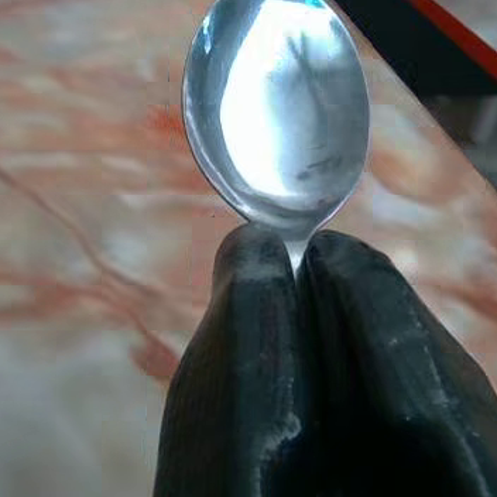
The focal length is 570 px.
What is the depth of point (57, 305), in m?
0.189
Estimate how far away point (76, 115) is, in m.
0.276
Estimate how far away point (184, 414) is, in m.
0.062
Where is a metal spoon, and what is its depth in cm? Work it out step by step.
Pixel: (278, 102)
Edge pixels: (196, 31), (360, 177)
Span in the image = sqrt((360 - 196)**2 + (177 - 31)**2) = 220 px
Actual span ~ 4.5 cm
Distance from the camera = focal length * actual span / span in the image = 570 * 4.5 / 220 = 11.7 cm
